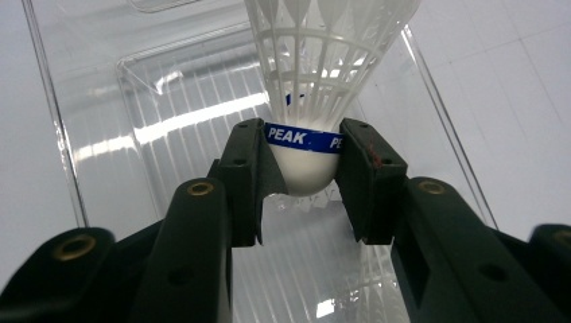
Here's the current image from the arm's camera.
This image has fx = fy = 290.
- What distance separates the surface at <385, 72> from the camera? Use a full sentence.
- The surface at <385, 72> is at a depth of 21.0 centimetres.
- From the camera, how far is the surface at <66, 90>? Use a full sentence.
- The depth of the surface at <66, 90> is 19.5 centimetres.
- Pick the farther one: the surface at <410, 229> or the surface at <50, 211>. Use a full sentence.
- Between the surface at <50, 211> and the surface at <410, 229>, the one that lies farther from the camera is the surface at <50, 211>.
